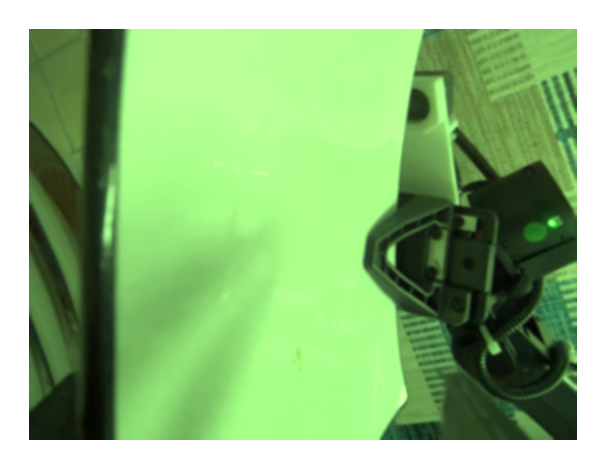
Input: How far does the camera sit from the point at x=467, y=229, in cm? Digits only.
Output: 27.4
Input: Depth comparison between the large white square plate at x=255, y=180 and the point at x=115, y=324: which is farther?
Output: large white square plate at x=255, y=180
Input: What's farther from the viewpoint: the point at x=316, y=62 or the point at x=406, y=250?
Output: point at x=406, y=250
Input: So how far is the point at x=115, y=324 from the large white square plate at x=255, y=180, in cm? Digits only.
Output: 4.1
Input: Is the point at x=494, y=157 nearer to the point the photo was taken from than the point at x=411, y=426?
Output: Yes
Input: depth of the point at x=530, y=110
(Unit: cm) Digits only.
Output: 63.8
